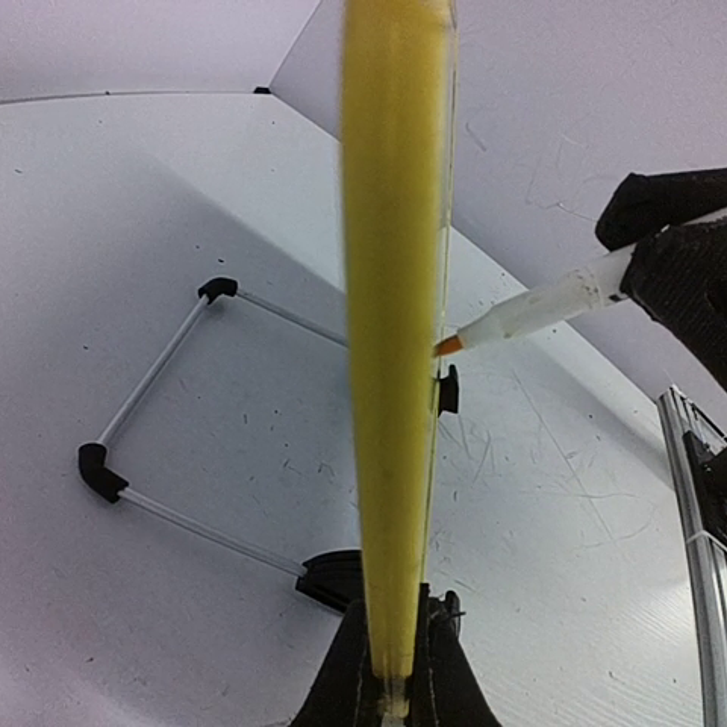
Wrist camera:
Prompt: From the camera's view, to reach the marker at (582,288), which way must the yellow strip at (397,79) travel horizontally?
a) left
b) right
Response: b)

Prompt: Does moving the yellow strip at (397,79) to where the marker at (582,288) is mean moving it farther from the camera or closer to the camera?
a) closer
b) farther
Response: b)

